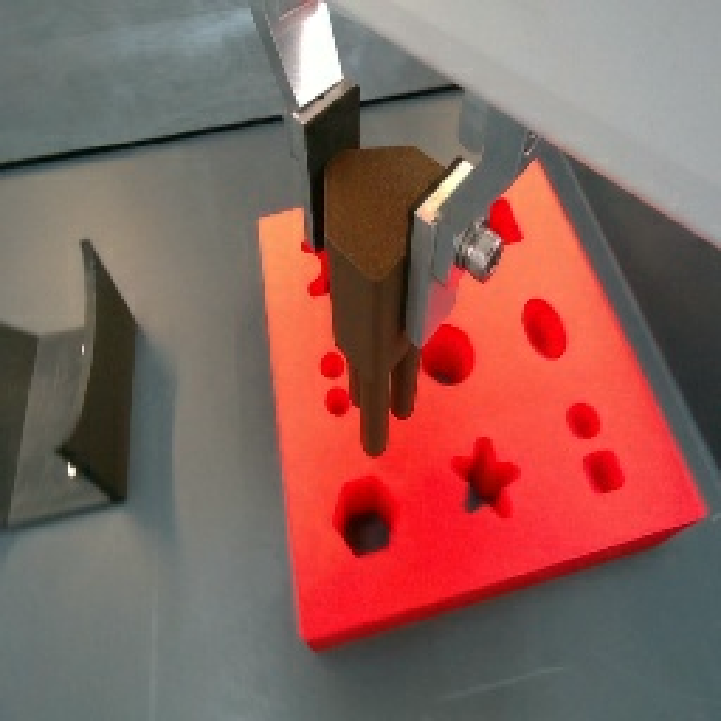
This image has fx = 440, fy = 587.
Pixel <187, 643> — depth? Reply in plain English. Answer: Approximately 26.9 cm.
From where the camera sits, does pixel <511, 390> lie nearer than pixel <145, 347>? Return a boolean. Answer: true
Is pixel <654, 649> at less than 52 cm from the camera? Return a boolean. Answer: true
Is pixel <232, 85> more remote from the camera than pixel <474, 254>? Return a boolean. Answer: true
